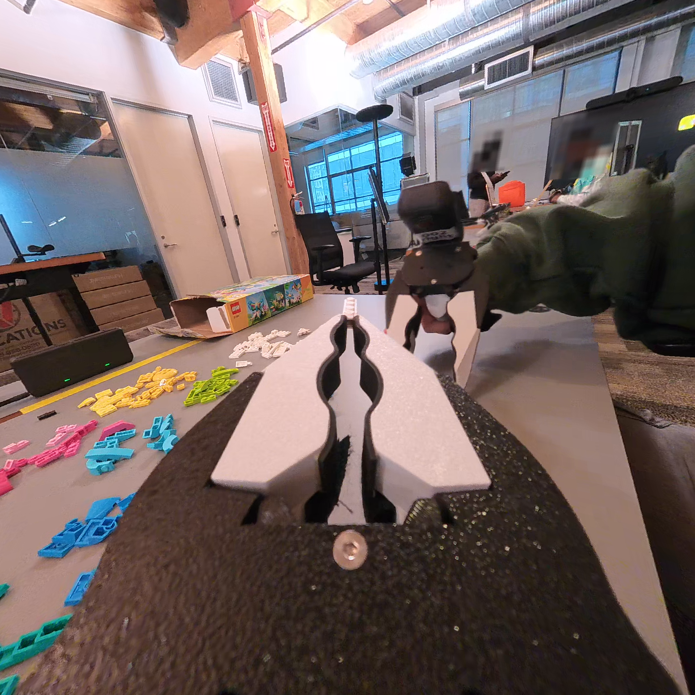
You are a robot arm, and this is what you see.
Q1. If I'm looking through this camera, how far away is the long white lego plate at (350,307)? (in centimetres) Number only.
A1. 14

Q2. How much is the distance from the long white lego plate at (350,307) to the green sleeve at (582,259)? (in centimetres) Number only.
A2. 28

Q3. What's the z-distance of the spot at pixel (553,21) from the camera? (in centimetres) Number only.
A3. 346

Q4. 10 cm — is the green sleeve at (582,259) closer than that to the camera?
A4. no

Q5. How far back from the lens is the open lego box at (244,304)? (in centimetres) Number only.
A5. 57

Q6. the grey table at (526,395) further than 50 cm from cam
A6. no

